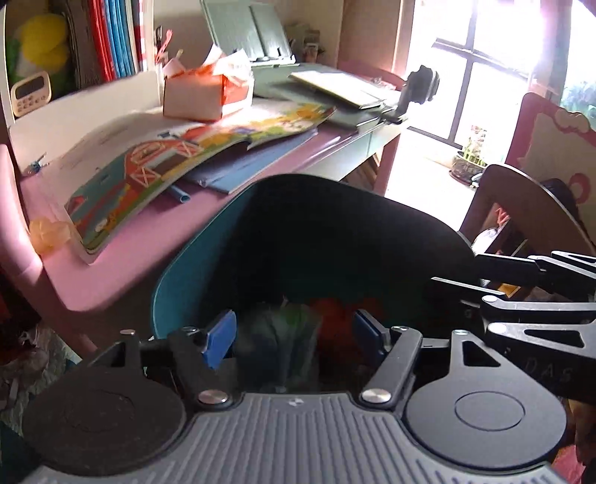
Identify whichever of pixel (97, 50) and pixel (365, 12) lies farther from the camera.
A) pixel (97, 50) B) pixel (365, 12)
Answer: B
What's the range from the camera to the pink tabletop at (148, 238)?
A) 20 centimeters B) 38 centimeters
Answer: A
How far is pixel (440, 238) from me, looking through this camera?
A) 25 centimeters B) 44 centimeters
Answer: A
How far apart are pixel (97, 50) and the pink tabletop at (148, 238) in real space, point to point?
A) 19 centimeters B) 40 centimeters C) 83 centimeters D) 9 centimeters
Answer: B
